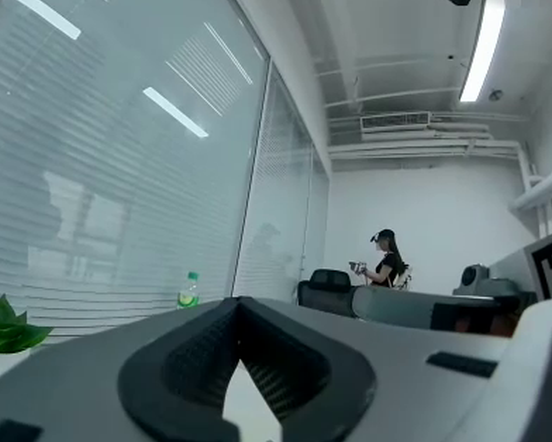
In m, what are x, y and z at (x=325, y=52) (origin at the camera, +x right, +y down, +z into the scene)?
(0.676, -1.936, 2.064)

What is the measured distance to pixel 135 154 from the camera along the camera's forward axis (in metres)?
0.459

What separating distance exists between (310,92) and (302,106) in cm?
49.1

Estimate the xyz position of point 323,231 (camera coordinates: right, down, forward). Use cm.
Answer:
(60.7, 14.0, 279.0)

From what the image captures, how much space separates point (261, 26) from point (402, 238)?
2.961m

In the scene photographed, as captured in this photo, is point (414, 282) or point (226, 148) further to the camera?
point (414, 282)

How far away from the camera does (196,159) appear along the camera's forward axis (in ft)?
2.213

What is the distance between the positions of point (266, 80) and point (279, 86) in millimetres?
240

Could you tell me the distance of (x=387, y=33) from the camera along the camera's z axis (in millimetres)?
1631

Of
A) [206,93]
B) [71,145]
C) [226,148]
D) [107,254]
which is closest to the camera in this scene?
[71,145]

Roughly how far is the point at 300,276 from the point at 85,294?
5.625 ft

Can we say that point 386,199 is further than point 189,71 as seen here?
Yes

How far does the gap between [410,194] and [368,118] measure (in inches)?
50.12

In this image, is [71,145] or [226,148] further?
[226,148]

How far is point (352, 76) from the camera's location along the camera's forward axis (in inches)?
88.60

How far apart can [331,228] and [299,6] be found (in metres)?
2.743

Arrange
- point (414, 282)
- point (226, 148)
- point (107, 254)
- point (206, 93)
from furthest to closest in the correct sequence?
point (414, 282) > point (226, 148) > point (206, 93) > point (107, 254)

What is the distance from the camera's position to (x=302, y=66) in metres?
1.776

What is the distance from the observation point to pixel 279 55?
4.108 feet

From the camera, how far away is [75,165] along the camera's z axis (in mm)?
320

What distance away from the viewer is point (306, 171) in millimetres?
1928

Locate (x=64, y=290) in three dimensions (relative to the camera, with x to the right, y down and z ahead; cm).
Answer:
(-44.5, 17.5, 32.1)

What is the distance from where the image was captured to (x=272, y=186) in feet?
4.114
